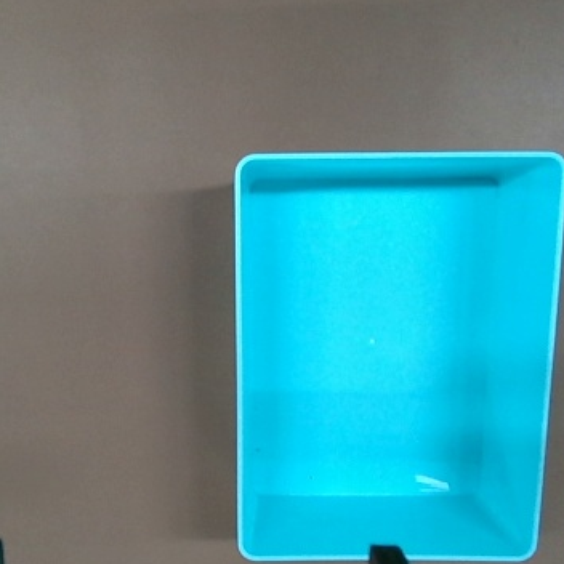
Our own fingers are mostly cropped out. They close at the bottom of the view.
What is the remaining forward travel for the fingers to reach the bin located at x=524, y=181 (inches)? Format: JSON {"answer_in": 13.3}
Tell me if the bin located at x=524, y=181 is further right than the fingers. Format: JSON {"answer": true}
